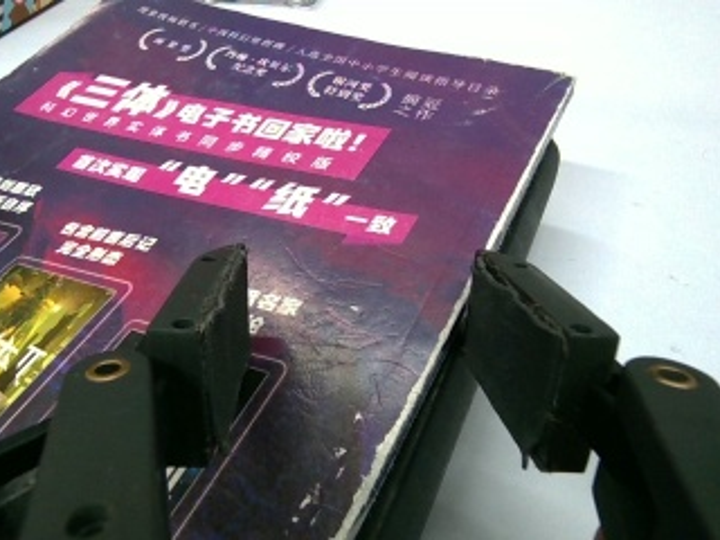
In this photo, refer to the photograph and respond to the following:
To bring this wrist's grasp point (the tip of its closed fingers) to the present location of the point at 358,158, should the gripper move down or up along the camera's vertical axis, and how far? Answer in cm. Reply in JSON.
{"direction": "up", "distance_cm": 3.7}

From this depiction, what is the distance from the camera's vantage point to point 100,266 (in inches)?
4.25

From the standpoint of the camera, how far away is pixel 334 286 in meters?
0.103

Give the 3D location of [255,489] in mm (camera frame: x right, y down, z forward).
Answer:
(-17, 36, 79)

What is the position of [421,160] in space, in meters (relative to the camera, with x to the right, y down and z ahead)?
(0.016, -0.029, 0.133)

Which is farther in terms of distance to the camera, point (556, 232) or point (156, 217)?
point (556, 232)

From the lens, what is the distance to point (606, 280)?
0.163m

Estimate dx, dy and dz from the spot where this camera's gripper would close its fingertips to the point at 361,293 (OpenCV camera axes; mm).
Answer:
(1, -2, -10)

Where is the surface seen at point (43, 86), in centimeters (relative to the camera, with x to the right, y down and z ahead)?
(-11.2, -6.5, 16.4)

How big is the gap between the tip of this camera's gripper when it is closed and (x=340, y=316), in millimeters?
14

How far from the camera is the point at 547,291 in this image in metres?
0.082

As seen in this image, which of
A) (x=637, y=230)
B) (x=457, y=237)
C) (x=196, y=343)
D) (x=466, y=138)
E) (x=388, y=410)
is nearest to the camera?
(x=196, y=343)

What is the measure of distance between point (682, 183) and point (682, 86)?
6.1 cm

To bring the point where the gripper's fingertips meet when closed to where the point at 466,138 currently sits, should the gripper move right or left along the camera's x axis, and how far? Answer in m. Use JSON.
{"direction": "right", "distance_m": 0.030}

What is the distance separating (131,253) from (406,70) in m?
0.108

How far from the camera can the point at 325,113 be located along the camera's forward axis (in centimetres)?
15.2

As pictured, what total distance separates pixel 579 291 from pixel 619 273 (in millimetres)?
15

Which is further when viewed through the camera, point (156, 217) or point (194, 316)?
point (156, 217)

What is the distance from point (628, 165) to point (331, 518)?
17.5 centimetres

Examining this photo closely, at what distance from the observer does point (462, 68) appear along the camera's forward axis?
166mm

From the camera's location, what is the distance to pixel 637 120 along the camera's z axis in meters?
0.208

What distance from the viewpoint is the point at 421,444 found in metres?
0.104

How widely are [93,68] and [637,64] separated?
23.1cm

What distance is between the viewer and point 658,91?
21.8 centimetres

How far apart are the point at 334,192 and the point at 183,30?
11.1cm

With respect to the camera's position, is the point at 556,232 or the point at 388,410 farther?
the point at 556,232

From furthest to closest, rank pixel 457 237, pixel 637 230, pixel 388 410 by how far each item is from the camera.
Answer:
pixel 637 230 → pixel 457 237 → pixel 388 410
